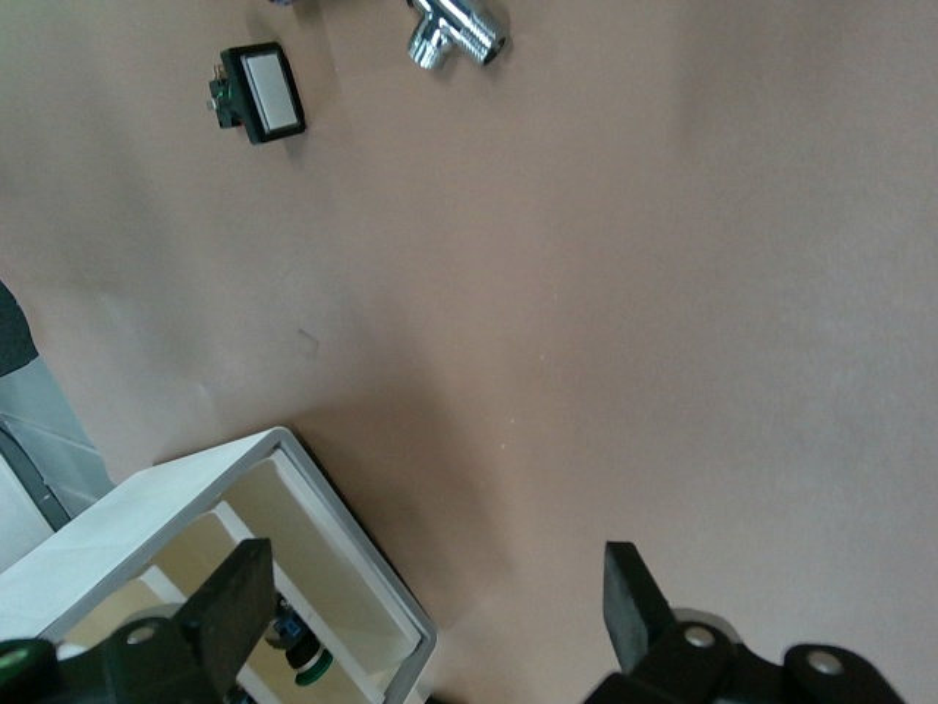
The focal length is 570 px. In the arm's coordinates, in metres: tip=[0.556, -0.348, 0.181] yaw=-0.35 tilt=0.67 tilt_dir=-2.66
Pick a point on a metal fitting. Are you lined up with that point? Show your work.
Metal fitting: pixel (450, 22)
Spot straight below the gripper: (617, 306)
Offset right in the image ≈ -0.088 m
Offset up in the image ≈ 0.133 m
Image right, in the arm's axes = (cos(yaw), sin(yaw)) = (cos(-0.35), sin(-0.35)) = (0.939, -0.343)
Image up, in the arm's axes = (-sin(yaw), cos(yaw)) = (0.343, 0.939)
Move = offset right × image right + offset up × image up = -0.088 × (0.939, -0.343) + 0.133 × (0.343, 0.939) = (-0.037, 0.155) m
Target = tip + move = (0.556, -0.348) + (-0.037, 0.155) = (0.519, -0.193) m
Distance to move = √((-0.037)² + 0.155²) = 0.159 m
Lined up (within 0.02 m)? 0.159 ≥ 0.02, so no
